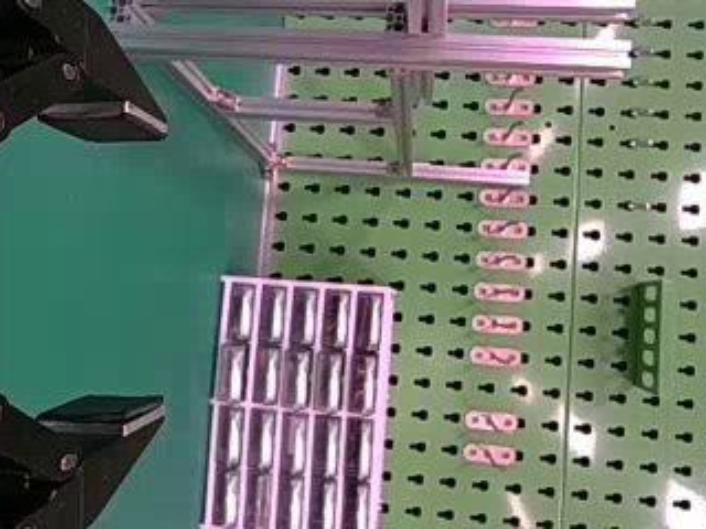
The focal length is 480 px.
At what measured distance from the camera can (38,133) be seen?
0.33 m

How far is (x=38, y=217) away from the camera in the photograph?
33.4 centimetres

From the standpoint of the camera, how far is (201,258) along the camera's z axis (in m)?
0.58

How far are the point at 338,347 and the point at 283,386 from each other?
0.09 meters

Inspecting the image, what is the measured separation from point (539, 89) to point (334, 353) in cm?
52.4

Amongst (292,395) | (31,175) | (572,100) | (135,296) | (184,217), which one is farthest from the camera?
(572,100)

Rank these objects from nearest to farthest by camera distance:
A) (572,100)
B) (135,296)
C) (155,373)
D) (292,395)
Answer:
(135,296) < (155,373) < (292,395) < (572,100)

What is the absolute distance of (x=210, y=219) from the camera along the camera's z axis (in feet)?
1.94

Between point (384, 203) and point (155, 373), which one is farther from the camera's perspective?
point (384, 203)

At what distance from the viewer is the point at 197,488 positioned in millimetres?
592

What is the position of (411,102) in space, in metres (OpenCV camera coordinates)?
(0.059, -0.163, 0.476)

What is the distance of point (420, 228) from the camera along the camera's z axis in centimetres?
74.5

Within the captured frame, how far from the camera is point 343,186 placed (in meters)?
0.77

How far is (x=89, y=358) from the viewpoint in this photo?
395mm

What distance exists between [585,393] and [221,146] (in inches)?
24.60

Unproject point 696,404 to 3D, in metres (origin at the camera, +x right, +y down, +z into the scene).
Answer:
(0.508, 0.208, 0.672)

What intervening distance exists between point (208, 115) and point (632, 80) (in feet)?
2.10

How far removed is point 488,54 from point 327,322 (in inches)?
14.80

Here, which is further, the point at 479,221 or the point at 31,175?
the point at 479,221

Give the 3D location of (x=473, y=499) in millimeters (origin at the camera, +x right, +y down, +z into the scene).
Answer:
(181, 353, 699)

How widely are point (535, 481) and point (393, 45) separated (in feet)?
2.10

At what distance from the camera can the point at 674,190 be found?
70.3 cm
